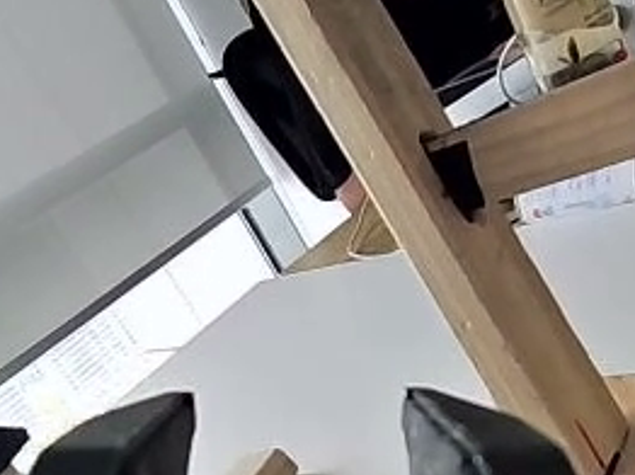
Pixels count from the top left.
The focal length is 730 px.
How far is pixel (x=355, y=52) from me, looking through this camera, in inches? 9.4
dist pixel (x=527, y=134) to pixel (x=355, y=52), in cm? 6.0
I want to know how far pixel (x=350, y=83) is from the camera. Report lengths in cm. 23.5
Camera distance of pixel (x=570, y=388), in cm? 23.9
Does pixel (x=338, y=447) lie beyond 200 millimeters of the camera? Yes
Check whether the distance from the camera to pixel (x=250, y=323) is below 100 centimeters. Yes
